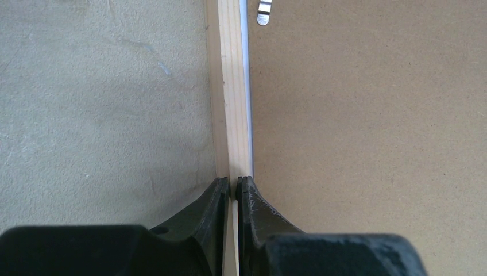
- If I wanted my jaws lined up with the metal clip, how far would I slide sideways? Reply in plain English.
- Measured sideways from the fingers, the position of the metal clip is 0.7 inches right.
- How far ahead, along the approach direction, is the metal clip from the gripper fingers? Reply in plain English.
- In the pointing direction, the distance still to close between the jaws and the metal clip is 4.0 inches.
